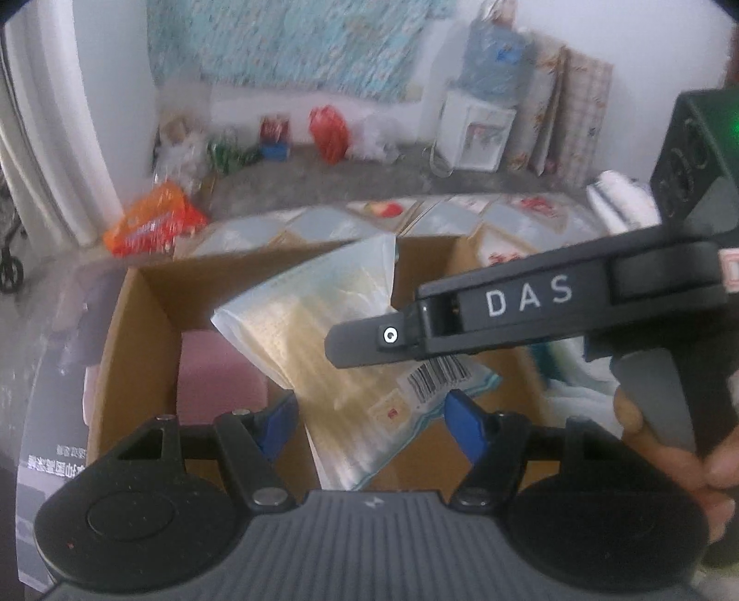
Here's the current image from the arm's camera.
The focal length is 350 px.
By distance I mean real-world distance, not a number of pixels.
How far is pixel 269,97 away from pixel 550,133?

55.2 inches.

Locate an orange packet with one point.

152,222

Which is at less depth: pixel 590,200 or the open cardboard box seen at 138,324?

The open cardboard box seen at 138,324.

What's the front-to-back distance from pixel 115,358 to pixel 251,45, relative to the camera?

34.9 inches.

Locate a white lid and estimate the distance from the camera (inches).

Can't see any white lid.

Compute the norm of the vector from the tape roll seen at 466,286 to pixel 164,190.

Not visible.

